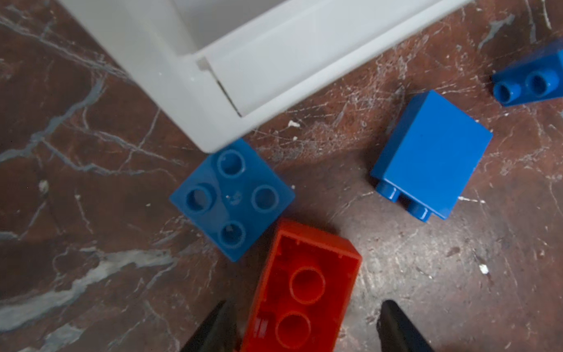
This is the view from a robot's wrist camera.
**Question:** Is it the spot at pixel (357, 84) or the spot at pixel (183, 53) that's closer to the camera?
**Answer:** The spot at pixel (183, 53).

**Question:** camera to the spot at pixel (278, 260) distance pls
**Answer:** 10.5 cm.

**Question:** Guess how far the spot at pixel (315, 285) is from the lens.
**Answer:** 10.4 cm.

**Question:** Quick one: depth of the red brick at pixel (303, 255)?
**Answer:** 10.6 cm.

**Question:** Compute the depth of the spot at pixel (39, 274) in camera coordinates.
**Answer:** 12.4 cm.

